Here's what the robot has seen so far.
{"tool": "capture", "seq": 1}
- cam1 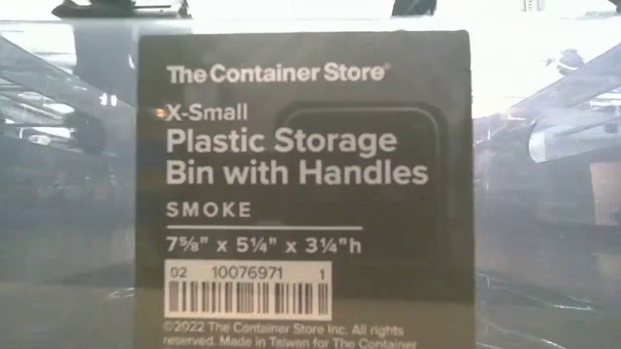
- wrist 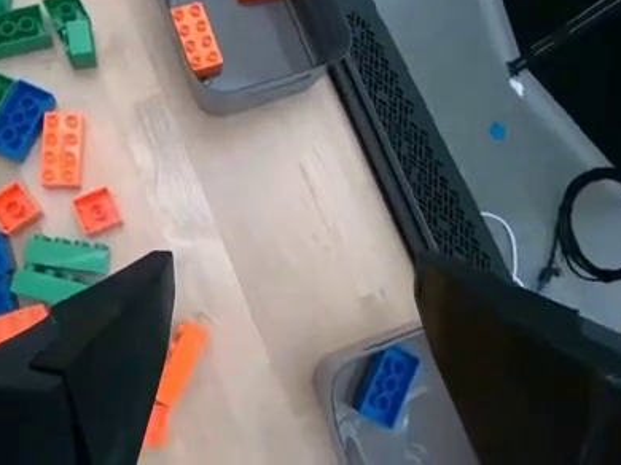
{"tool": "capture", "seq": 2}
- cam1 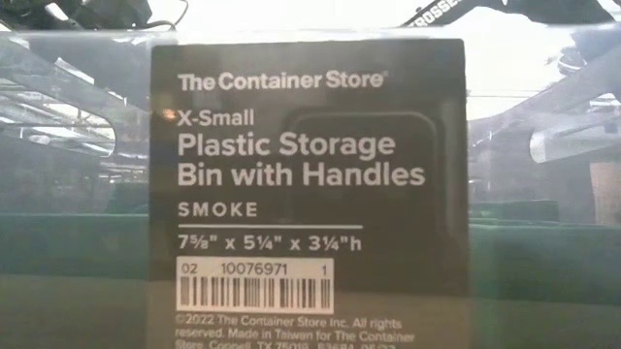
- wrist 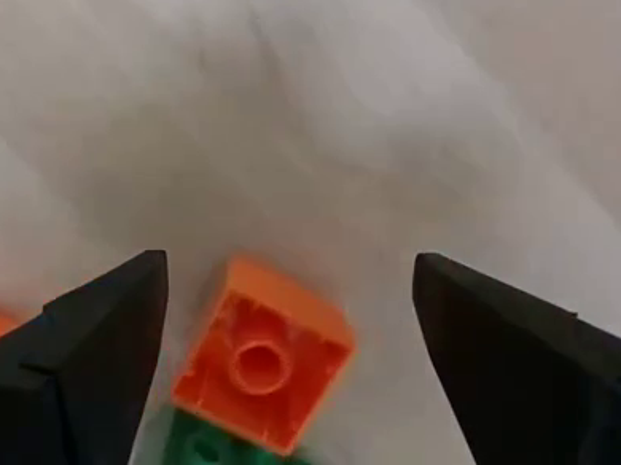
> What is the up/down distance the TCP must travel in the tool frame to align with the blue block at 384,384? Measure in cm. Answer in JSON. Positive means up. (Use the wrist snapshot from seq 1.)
{"up_cm": -24.6}
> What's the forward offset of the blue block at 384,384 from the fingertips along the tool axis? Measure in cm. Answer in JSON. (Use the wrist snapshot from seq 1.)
{"result_cm": 23.7}
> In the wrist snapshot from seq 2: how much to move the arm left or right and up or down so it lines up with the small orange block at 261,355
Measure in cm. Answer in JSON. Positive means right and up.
{"right_cm": -0.8, "up_cm": -2.6}
